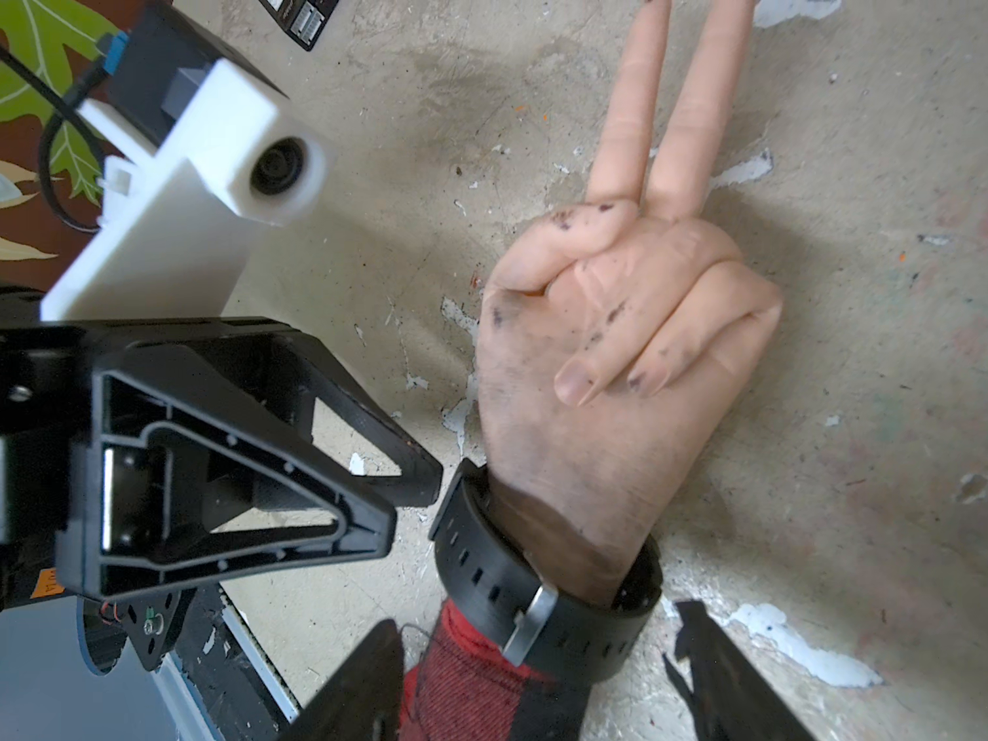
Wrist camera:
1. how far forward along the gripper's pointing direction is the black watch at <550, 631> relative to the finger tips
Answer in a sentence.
The axial distance from the jaws to the black watch at <550, 631> is 0.013 m.
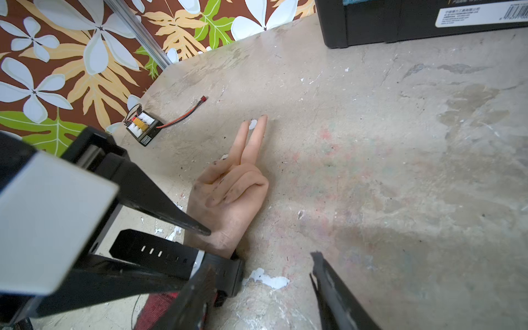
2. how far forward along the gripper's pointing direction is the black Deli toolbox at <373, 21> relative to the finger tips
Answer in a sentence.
The axial distance from the jaws to the black Deli toolbox at <373, 21> is 0.262 m.
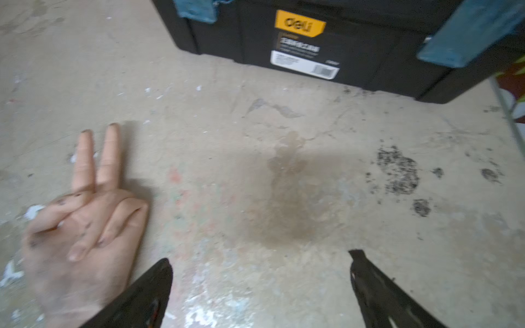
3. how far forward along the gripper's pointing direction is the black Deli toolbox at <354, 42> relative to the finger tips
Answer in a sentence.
The axial distance from the jaws to the black Deli toolbox at <354, 42> is 0.169 m.
